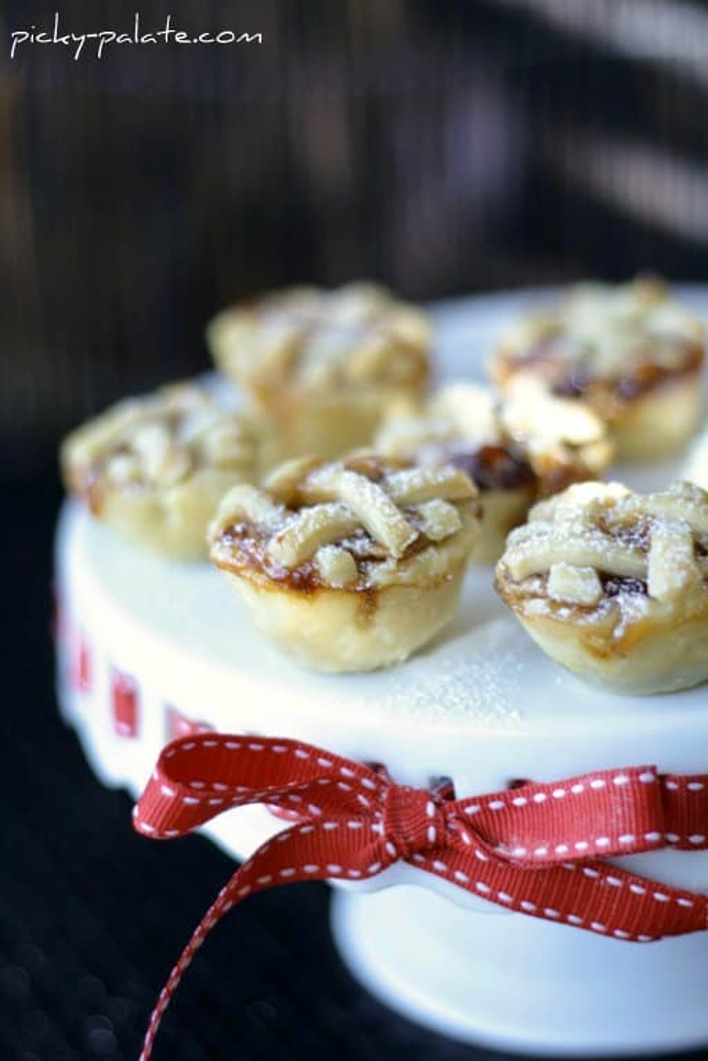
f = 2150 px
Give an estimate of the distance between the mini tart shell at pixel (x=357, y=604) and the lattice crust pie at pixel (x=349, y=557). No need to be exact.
~9 millimetres

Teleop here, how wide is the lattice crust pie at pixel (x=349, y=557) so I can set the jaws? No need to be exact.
~47 millimetres

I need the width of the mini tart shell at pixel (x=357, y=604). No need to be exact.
~42 millimetres

